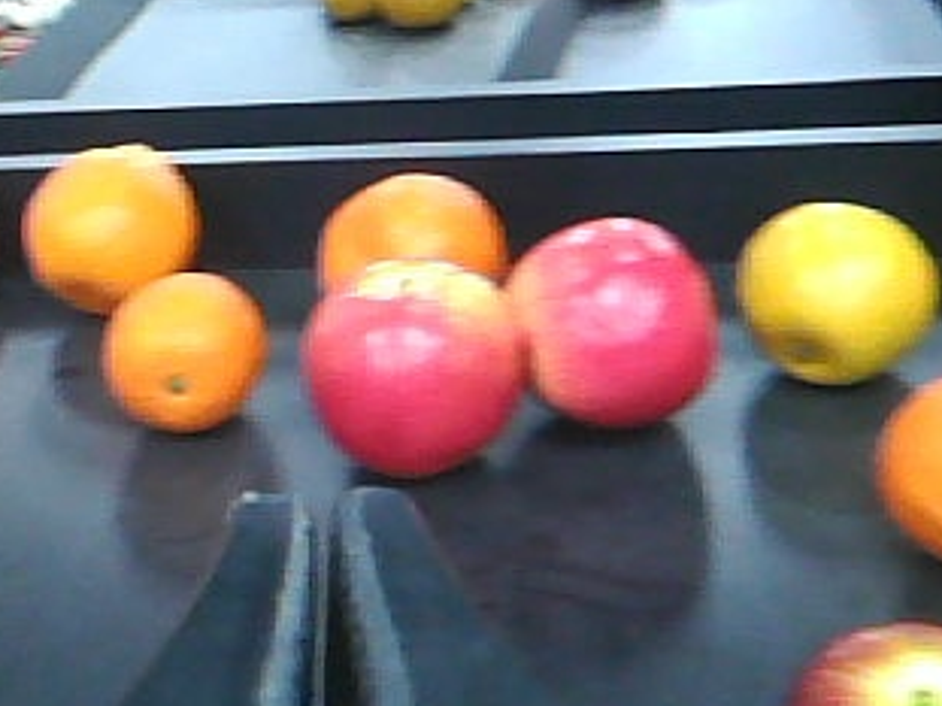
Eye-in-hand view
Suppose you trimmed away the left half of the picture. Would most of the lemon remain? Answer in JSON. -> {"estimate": "yes"}
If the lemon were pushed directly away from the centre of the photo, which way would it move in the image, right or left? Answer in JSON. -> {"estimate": "right"}
